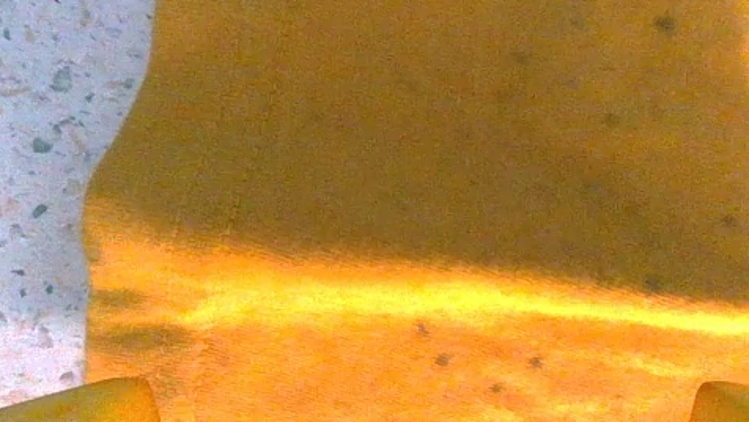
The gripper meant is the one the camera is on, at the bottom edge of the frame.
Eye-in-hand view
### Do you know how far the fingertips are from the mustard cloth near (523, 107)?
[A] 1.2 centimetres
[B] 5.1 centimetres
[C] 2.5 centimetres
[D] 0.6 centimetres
B

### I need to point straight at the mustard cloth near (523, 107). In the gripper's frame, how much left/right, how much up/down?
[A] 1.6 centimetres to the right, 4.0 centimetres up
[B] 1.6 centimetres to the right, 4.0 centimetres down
A

